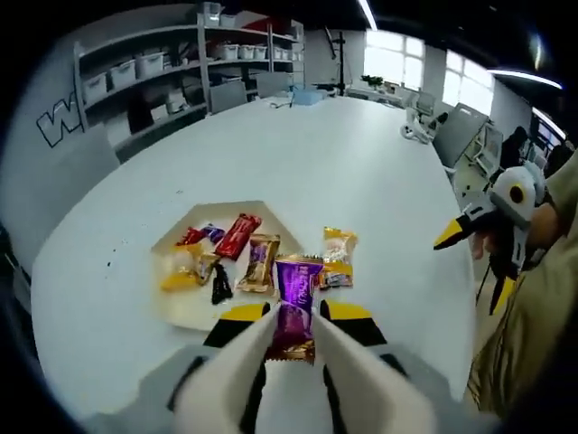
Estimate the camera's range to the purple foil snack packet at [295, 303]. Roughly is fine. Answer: about 13 cm
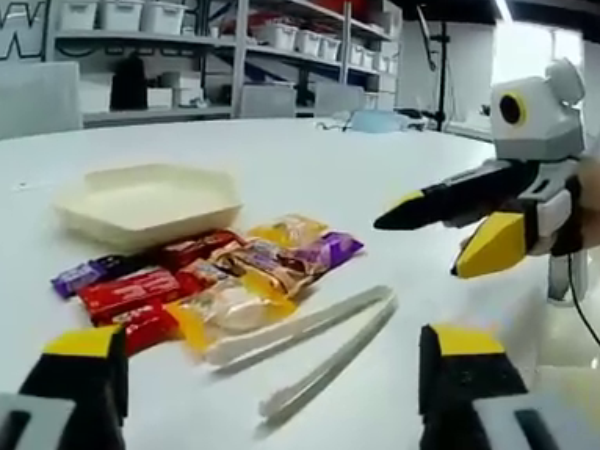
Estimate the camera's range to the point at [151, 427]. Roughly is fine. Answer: about 12 cm
